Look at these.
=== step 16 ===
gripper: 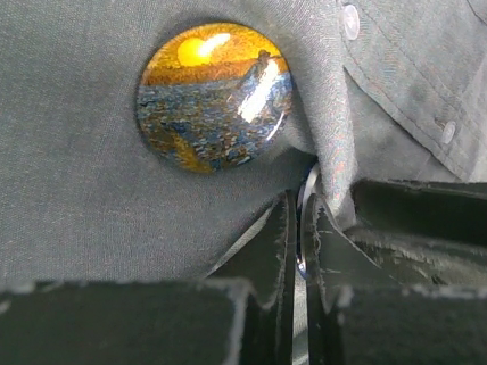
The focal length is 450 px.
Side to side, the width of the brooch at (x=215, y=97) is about 3.7 cm.
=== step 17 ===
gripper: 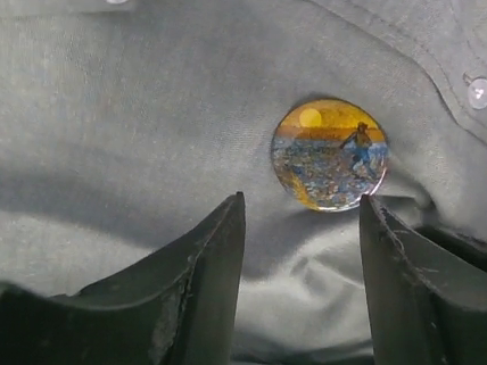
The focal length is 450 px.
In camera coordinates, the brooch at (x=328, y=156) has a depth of 16.5 cm.
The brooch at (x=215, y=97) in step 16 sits 11.0 cm from the camera.
